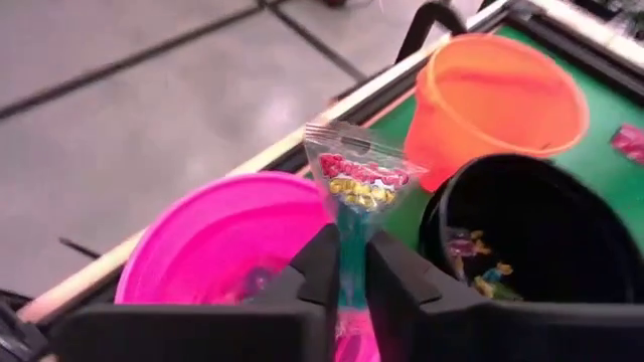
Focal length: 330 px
### From the tips of the fingers, how far forward along the approach axis is the black bucket at (523, 241)? Reply in plain English.
16.6 cm ahead.

### Hey, is the pink bucket at (226, 236) within 40 cm of your fingertips right now? Answer yes or no.
yes

### Say whether I should move up or down, in my camera's view, to point at the black bucket at (523, 241). Reply in plain English.
Go down.

